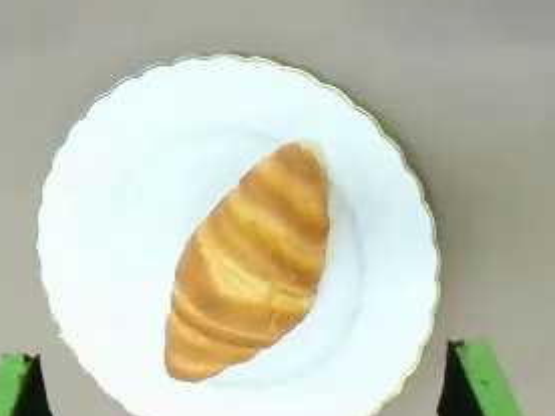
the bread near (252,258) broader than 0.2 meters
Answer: no
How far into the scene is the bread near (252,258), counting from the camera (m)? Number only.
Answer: 0.337
